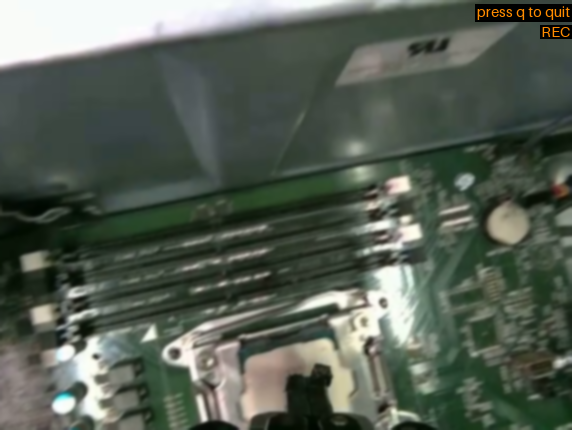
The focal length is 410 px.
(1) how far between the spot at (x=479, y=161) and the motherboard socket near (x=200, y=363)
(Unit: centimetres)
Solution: 16.0 centimetres
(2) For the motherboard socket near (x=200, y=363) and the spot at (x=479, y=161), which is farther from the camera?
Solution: the spot at (x=479, y=161)
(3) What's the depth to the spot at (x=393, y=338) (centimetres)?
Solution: 18.6 centimetres
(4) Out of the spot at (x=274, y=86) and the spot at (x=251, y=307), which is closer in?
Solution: the spot at (x=274, y=86)
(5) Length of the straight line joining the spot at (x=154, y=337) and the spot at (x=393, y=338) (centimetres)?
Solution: 10.7 centimetres
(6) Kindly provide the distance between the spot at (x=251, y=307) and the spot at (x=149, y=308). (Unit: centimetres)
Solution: 4.4 centimetres
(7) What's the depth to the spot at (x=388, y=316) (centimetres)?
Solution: 18.6 centimetres
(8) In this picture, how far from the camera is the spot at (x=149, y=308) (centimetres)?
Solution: 17.2 centimetres
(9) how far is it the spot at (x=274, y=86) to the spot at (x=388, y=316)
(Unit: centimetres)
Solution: 13.7 centimetres
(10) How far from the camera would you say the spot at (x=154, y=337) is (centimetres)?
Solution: 17.3 centimetres
